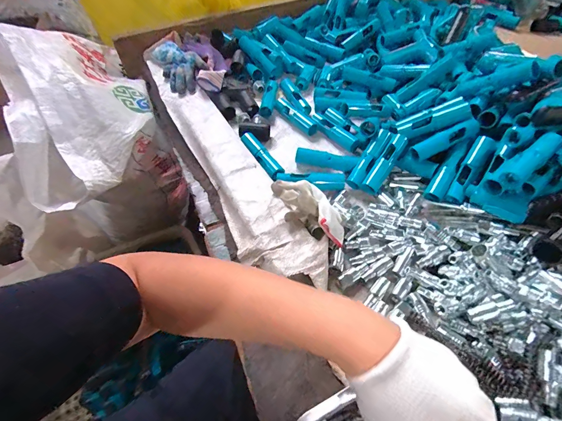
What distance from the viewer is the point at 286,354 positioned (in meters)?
0.378

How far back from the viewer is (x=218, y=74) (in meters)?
0.695

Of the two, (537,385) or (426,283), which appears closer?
(537,385)

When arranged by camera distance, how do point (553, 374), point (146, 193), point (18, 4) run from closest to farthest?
point (553, 374)
point (146, 193)
point (18, 4)

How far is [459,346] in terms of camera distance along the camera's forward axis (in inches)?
14.34

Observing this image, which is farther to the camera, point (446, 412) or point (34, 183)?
point (34, 183)

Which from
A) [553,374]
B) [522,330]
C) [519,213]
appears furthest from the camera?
[519,213]

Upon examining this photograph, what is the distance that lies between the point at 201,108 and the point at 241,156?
17.4cm

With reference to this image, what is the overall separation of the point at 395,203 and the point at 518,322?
229 millimetres

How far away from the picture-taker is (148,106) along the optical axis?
2.166ft

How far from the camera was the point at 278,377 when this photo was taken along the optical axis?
366mm

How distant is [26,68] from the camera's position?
550mm

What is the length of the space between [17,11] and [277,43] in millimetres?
1870

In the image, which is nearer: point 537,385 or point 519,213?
point 537,385

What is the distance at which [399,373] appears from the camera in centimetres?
18.5

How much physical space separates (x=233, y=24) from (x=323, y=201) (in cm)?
64.9

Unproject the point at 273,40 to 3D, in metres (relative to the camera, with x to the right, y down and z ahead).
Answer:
(-0.021, -0.444, 0.797)

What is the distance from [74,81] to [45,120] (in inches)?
4.42

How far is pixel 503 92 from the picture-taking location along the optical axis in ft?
1.831

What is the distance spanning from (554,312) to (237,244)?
1.344ft

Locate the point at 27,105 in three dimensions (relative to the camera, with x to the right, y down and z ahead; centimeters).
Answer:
(-44.4, -18.4, 53.5)

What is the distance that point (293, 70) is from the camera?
0.778m

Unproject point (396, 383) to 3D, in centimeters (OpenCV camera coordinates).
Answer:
(7.0, 10.5, 18.4)
